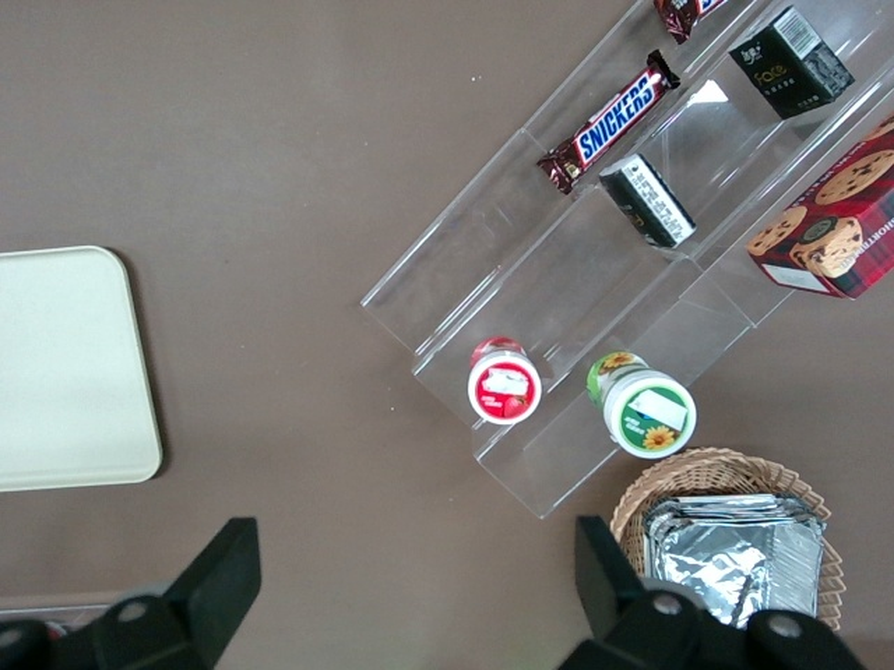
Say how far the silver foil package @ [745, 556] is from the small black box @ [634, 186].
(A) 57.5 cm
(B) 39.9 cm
B

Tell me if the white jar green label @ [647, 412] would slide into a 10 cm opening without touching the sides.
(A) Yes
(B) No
A

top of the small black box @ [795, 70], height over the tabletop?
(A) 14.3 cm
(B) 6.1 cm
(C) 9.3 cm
A

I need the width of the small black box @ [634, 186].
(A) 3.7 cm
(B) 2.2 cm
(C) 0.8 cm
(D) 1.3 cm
A

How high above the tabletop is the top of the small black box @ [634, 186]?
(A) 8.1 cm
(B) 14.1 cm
B

